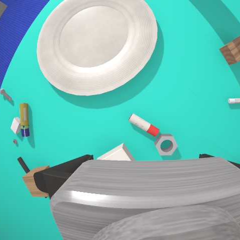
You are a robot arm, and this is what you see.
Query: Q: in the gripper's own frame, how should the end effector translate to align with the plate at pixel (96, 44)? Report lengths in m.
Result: Move 0.076 m to the left and 0.151 m up.
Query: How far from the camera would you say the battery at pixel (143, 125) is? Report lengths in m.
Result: Estimated at 0.212 m.
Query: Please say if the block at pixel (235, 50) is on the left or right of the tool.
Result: For the block at pixel (235, 50), it's right.
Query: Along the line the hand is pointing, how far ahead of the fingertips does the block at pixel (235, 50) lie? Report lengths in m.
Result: 0.080 m in the pointing direction.
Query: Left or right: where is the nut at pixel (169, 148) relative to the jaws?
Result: Right!
